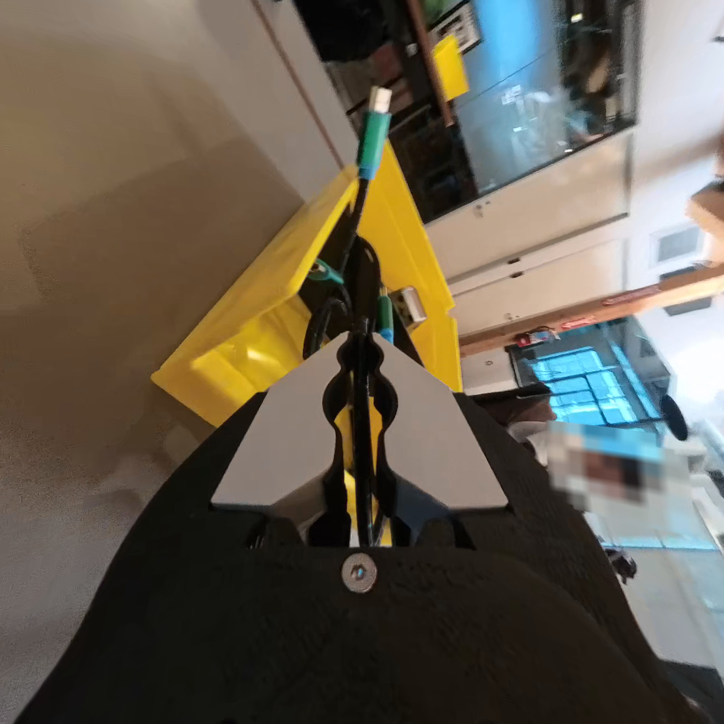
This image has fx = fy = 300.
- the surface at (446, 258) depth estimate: 431.2 cm
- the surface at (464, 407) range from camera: 9.0 cm
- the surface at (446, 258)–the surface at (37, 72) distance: 458.0 cm
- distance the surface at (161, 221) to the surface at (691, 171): 505.0 cm
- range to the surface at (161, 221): 17.9 cm
